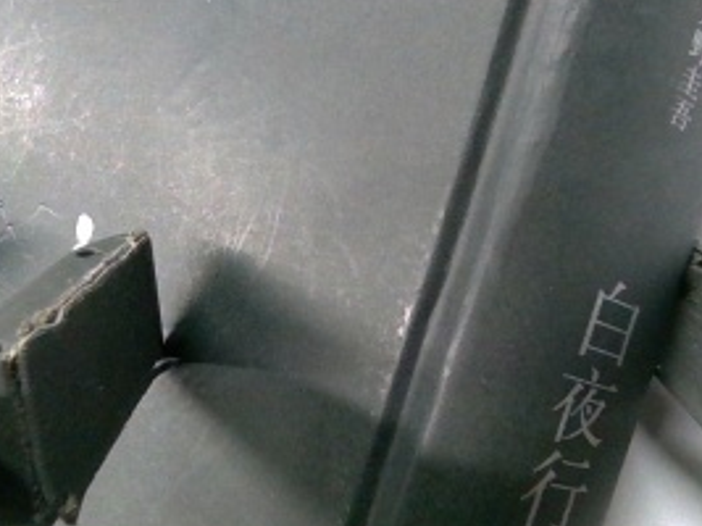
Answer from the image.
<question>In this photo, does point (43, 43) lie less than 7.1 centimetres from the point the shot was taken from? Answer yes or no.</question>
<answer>No.</answer>
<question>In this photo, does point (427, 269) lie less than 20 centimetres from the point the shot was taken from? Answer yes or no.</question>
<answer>Yes.</answer>
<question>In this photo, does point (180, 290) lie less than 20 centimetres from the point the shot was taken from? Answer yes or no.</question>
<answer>Yes.</answer>
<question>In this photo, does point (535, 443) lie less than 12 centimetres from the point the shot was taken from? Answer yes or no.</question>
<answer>Yes.</answer>
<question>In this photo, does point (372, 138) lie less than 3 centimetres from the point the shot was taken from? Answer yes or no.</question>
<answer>No.</answer>
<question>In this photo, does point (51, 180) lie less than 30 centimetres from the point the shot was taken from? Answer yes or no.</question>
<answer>Yes.</answer>
